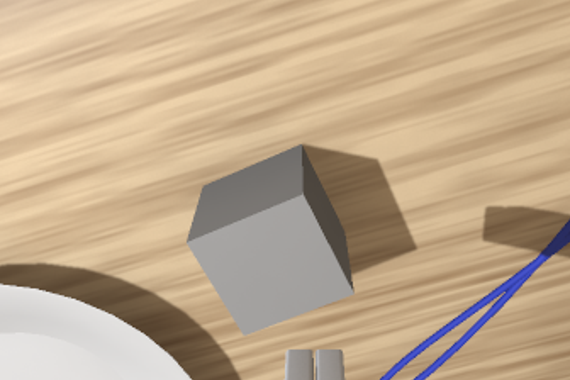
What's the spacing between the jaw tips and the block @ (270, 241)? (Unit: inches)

~3.0 inches

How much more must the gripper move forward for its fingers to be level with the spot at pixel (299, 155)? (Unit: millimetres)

~112 millimetres

